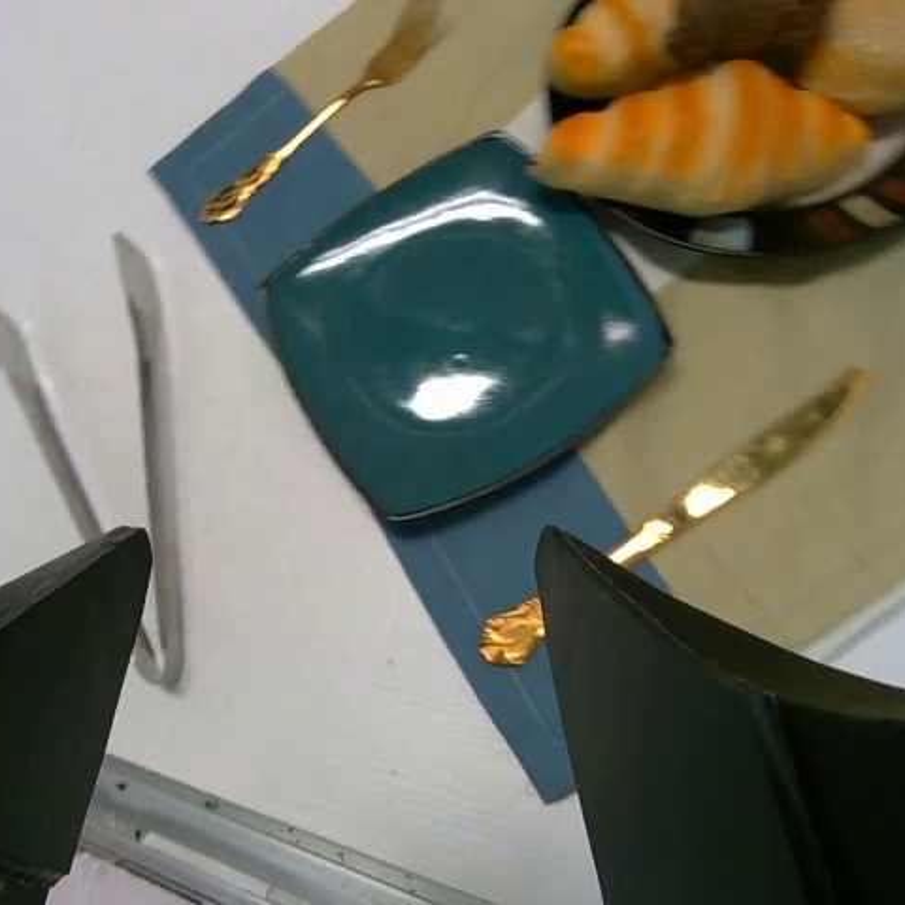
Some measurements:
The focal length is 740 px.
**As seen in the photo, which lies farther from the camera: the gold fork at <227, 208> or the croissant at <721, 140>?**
The gold fork

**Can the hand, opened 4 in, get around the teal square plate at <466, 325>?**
Nope

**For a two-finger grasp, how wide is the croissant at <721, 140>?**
6.5 cm

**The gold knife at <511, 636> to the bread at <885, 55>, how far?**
32.6 cm

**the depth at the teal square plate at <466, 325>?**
39.8 cm

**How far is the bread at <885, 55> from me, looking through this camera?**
34.2 cm

